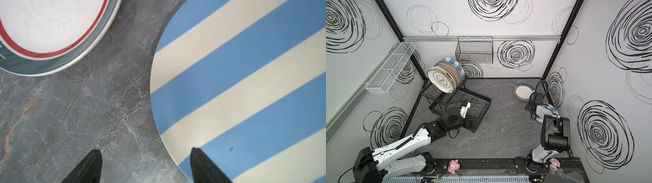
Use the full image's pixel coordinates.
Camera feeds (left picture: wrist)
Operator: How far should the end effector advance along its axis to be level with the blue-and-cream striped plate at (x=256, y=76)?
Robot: 4.2cm
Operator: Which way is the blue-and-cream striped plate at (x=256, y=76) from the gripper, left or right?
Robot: right
